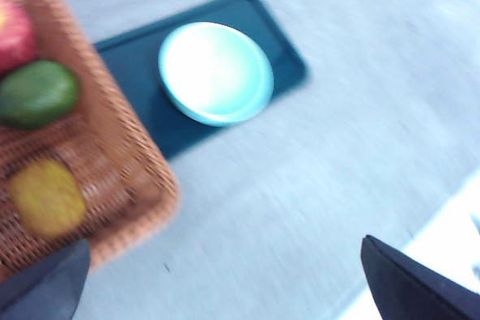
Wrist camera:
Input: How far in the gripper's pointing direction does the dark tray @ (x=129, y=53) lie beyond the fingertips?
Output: 35.6 cm.
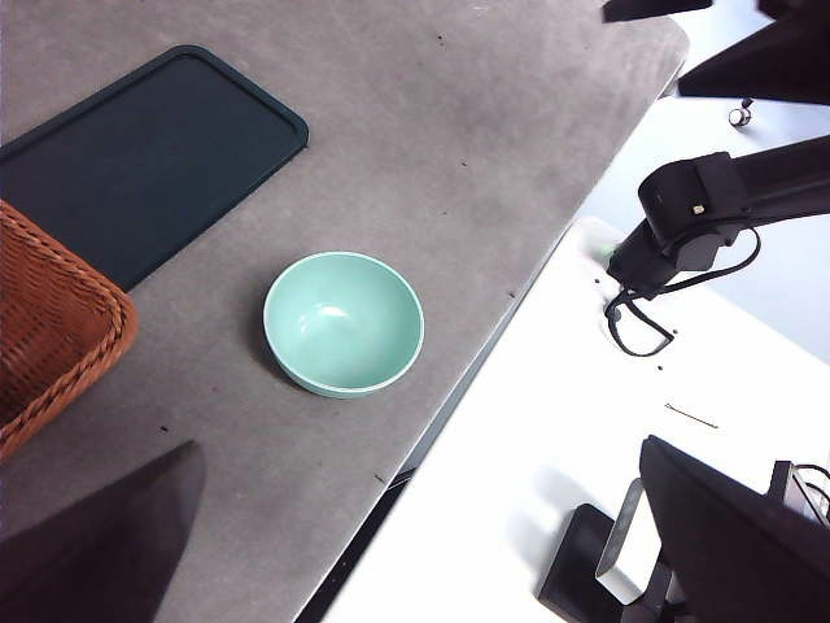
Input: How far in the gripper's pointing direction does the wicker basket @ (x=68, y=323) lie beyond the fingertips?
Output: 28.0 cm.
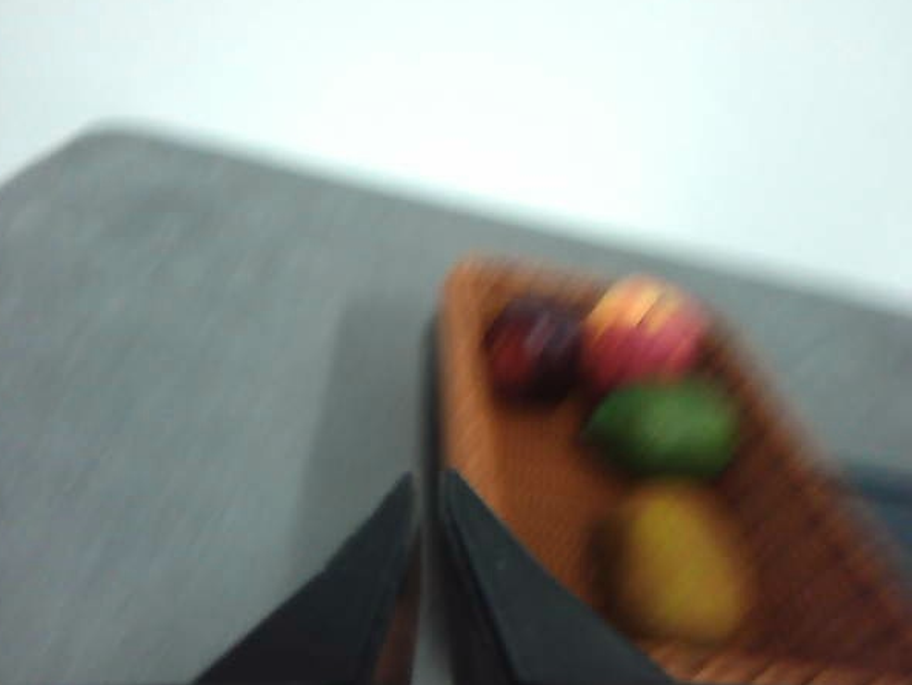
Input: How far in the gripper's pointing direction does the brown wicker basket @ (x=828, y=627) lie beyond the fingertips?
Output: 13.1 cm.
